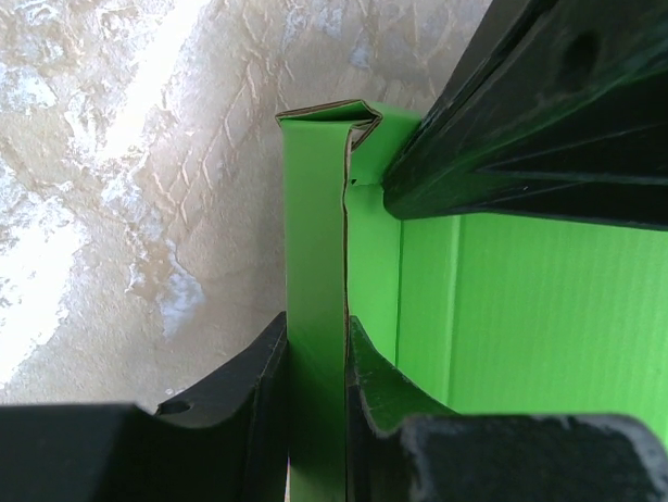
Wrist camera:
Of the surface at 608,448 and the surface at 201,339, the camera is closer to the surface at 608,448.
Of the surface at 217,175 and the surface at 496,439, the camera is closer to the surface at 496,439.
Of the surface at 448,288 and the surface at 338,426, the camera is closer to the surface at 338,426.
